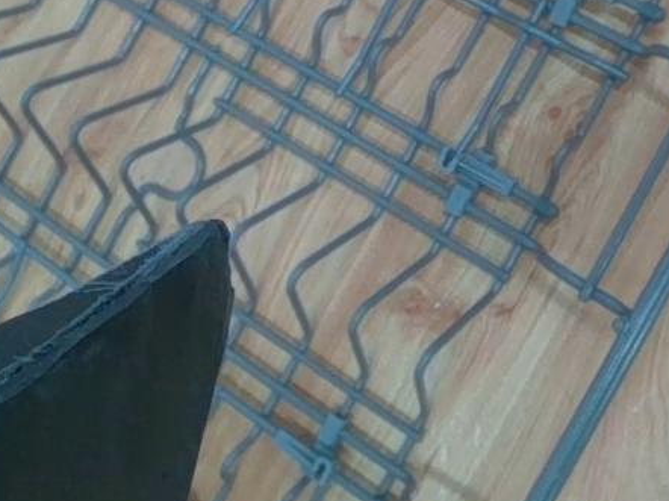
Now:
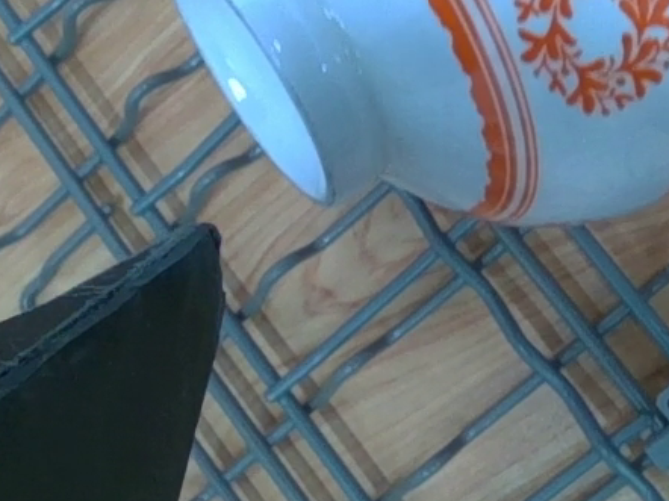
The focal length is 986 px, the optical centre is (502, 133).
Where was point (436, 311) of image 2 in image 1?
[419, 15]
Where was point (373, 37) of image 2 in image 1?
out of view
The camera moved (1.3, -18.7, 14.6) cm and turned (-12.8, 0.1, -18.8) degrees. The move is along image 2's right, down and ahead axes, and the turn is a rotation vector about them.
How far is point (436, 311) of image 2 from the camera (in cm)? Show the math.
Match in image 1: (419, 15)
Lens distortion: small
With the camera's turn undone = (419, 15) rotated by (12.8, -0.1, 18.8) degrees = (495, -237)
Parallax in y = -237 − 311 = -548 px
Pixels from centre = -237 − 133 = -370 px
Depth = (focal length × move down − pixels from centre × move ahead) / parallax = (986 × (-18.7) − (-370) × 14.6) / (-548) = (-18438.2 − (-5402)) / (-548) = -13036.2 / (-548) = 23.8 cm
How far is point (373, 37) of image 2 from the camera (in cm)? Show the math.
Match in image 1: out of view, so can't triangulate
Estimated depth ≈ 13.3 cm
